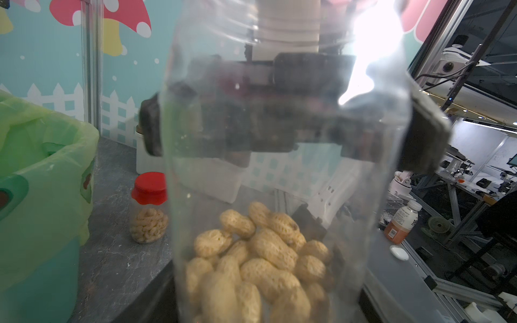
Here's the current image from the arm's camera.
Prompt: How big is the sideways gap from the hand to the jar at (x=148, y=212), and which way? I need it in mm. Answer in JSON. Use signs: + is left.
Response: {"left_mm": 218}

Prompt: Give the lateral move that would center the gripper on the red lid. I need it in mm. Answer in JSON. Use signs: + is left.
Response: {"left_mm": 207}

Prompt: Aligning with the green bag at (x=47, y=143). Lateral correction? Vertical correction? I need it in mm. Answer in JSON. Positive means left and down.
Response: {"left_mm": 228, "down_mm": -13}

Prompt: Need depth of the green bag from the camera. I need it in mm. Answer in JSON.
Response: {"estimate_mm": 192}

